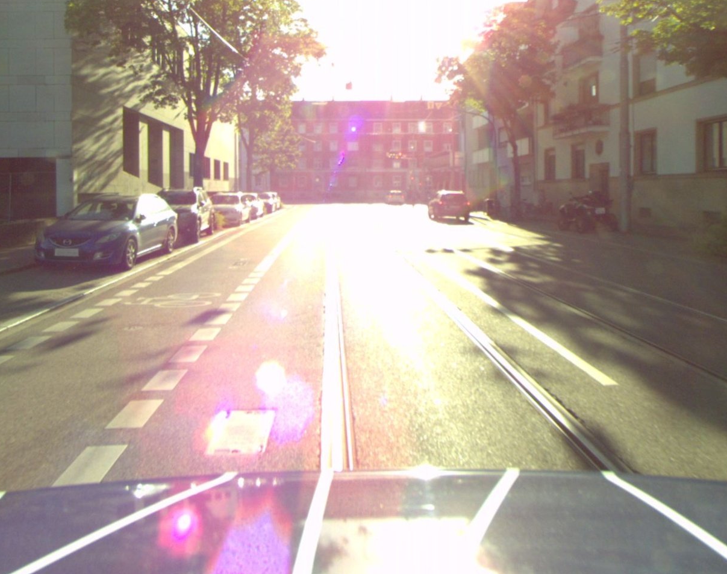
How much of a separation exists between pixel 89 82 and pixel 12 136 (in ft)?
10.9

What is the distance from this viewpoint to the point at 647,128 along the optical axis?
825 inches

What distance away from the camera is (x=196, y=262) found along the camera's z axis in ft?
42.5

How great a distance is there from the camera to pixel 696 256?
44.2 ft

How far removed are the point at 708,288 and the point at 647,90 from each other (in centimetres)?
1483

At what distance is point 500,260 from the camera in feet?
42.4

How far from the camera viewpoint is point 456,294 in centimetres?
886

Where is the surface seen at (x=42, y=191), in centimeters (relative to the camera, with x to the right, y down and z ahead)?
(-1787, -531, 2877)

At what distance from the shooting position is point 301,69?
98.8 feet

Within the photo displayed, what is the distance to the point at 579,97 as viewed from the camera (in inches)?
1028

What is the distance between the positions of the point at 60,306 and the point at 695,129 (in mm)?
19407

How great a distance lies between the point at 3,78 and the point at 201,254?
11857 mm

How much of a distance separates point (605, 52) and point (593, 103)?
2.53 m

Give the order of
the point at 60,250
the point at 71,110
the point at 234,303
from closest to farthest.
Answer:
the point at 234,303, the point at 60,250, the point at 71,110

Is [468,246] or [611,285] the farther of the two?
[468,246]

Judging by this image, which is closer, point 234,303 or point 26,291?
point 234,303

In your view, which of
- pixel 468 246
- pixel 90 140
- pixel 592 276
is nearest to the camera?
pixel 592 276

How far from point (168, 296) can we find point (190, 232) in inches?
274

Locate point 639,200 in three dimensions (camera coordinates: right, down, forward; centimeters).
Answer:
(1070, -355, 2196)

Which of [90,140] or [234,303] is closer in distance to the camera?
[234,303]

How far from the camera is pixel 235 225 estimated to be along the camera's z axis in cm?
2482

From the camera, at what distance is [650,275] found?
11.0 metres

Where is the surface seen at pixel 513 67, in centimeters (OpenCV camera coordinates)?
(690, -1026, 2461)
